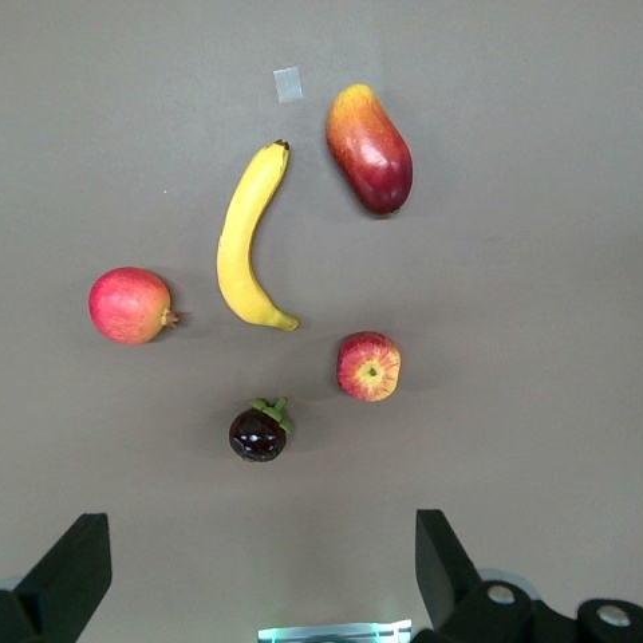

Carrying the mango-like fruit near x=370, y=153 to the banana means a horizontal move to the left in the frame.
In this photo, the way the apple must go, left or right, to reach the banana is left.
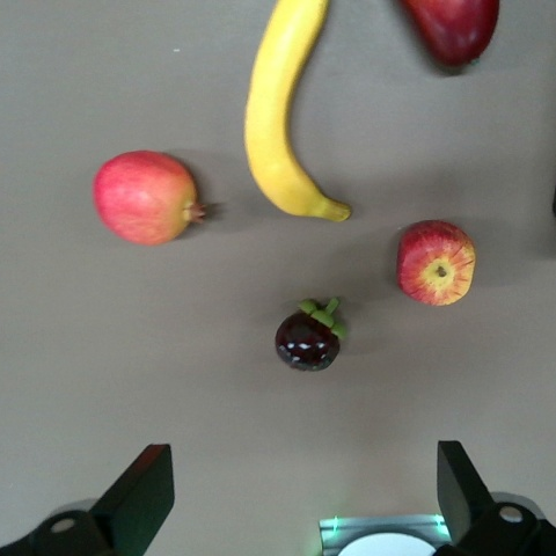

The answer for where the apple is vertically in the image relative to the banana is down.
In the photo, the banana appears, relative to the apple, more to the left.
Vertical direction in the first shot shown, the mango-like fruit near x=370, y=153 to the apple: down.
